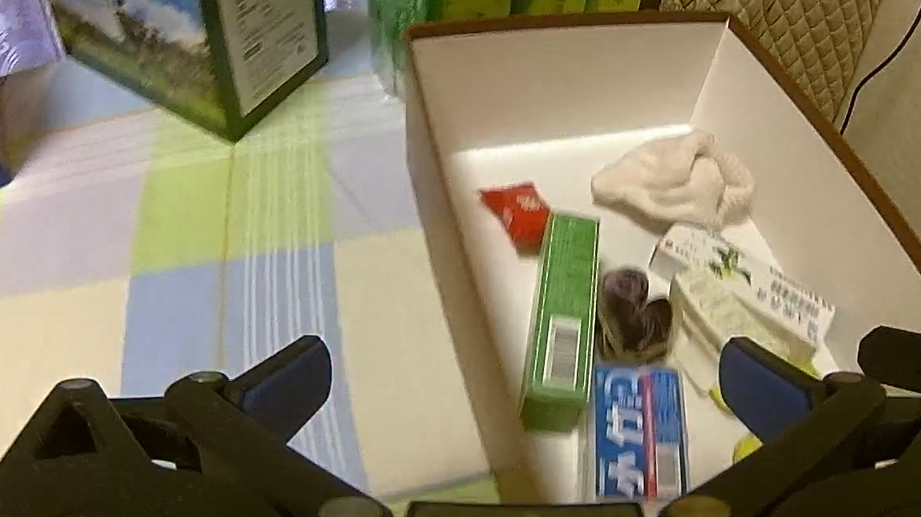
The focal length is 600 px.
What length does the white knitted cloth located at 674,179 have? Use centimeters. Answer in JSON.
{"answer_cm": 11.0}
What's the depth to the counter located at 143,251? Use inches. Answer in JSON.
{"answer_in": 13.8}
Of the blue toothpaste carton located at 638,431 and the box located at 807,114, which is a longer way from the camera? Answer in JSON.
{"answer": "box"}
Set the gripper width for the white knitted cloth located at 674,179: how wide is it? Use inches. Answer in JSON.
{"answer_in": 2.4}
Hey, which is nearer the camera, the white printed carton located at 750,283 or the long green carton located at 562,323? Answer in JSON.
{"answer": "long green carton"}
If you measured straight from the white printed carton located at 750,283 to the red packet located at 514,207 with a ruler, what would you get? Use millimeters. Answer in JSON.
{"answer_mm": 162}
